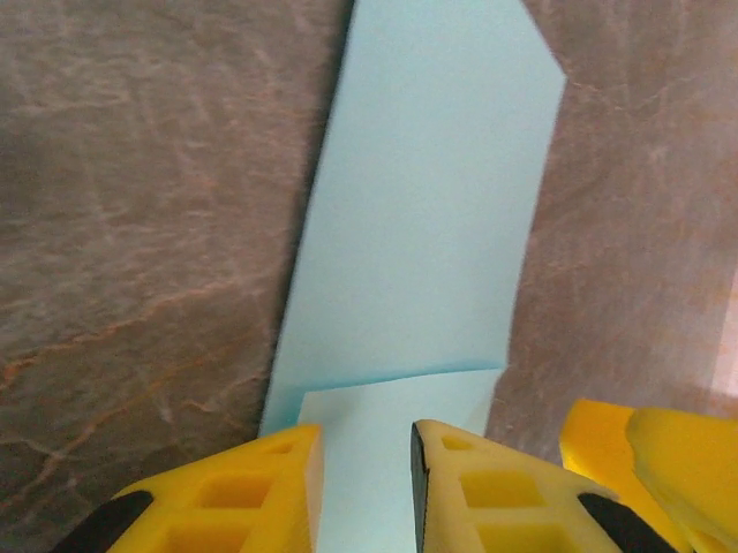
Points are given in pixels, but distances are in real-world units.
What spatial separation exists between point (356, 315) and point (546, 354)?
113 millimetres

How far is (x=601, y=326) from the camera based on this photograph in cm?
22.9

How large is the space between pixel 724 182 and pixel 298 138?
0.432m

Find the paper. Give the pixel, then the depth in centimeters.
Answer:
(428, 230), 12.2 centimeters

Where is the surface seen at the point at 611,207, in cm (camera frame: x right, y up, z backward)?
(11.6, 3.3, -21.1)

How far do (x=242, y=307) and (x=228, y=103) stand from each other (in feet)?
0.122

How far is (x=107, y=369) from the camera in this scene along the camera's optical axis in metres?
0.073

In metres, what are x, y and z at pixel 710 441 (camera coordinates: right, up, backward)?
(0.083, -0.039, -0.108)

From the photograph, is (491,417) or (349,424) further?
(491,417)

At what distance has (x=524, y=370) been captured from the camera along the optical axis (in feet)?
0.579

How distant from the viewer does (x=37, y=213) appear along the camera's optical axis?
63mm

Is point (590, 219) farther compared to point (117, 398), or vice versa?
point (590, 219)

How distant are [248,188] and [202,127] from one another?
0.013 metres

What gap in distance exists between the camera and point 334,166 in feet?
0.317

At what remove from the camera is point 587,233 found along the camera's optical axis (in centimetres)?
19.6

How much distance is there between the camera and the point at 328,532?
0.376 ft

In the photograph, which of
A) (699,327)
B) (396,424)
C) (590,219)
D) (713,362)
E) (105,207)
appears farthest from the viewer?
(713,362)

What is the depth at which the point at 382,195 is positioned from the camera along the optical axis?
0.108 meters
